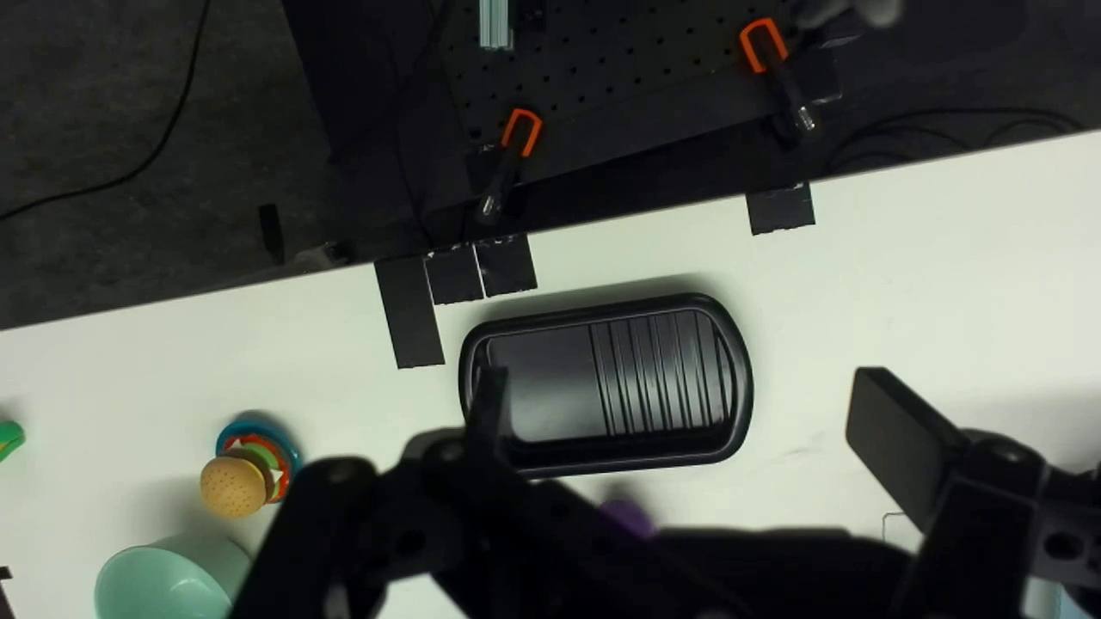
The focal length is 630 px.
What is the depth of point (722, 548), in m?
0.094
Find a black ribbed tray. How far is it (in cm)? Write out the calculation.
Location: (612, 386)
Opposite edges: (597, 306), (612, 471)
Size in pixels = √((612 − 597)² + (471 − 306)²) = 166 px
Actual size ≈ 15.1 cm
Distance from the camera = focal length × actual size / size in pixels = 630 × 15.1 / 166 = 57.3 cm
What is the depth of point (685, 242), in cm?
53.7
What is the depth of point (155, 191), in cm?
158.6
